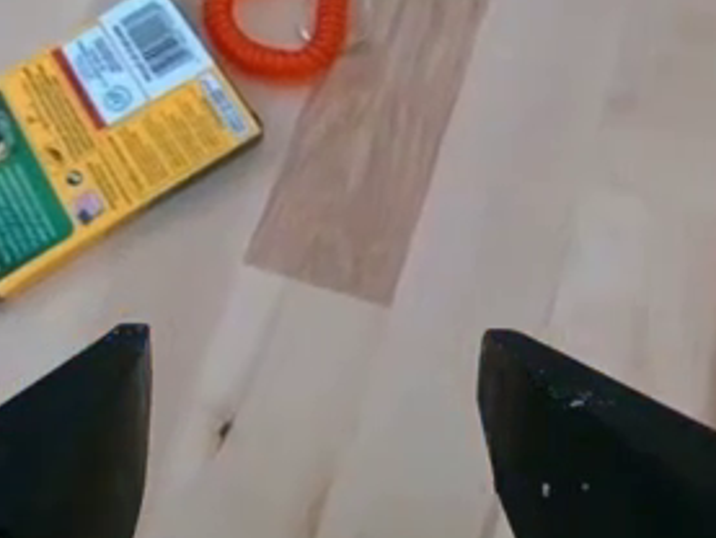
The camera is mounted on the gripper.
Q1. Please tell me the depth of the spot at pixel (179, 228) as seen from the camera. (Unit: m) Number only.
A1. 0.260

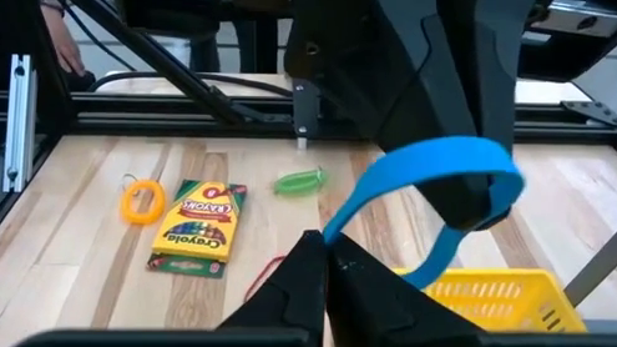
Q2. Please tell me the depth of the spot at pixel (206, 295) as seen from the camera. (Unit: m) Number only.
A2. 0.341

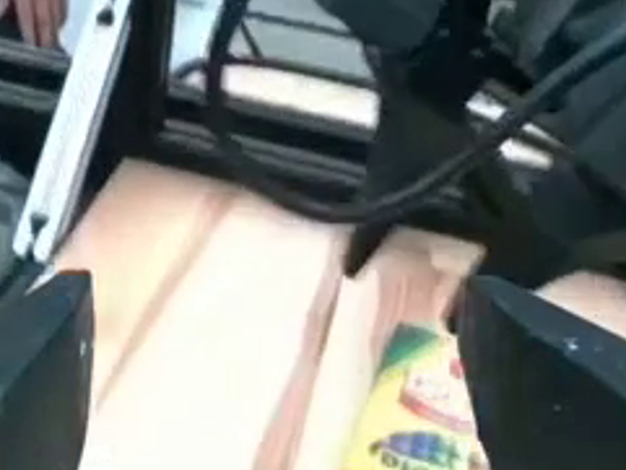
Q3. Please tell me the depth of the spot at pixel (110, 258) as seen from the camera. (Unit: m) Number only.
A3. 0.428

